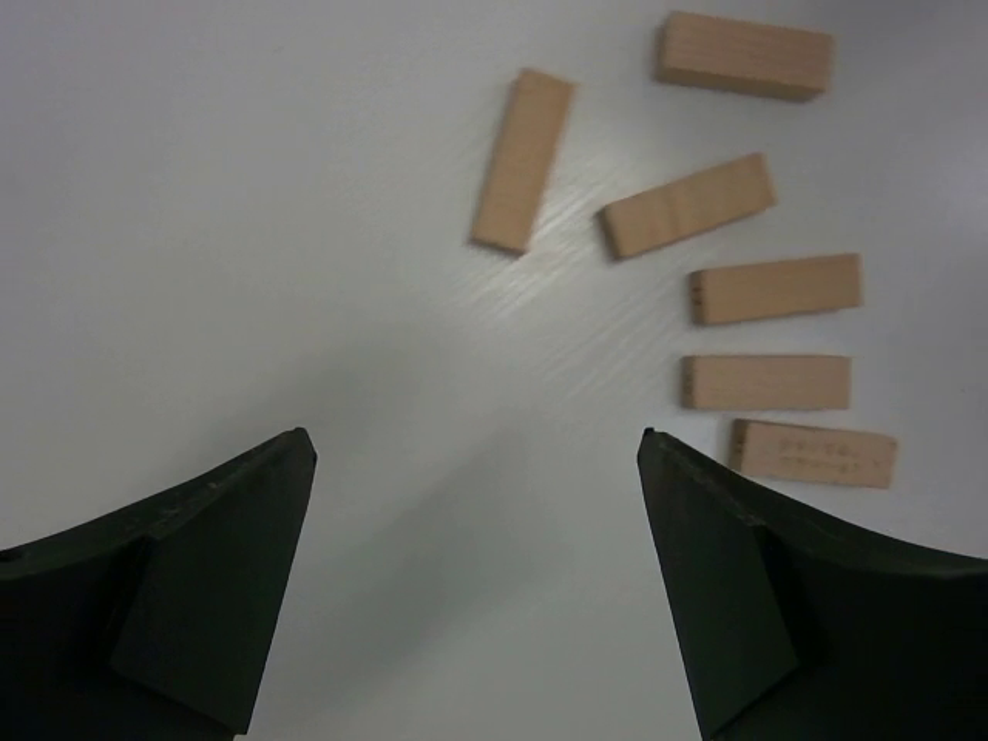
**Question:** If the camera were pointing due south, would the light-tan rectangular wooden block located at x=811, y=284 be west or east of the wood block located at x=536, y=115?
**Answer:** West.

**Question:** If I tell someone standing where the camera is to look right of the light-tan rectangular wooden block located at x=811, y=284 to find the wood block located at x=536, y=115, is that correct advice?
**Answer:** No.

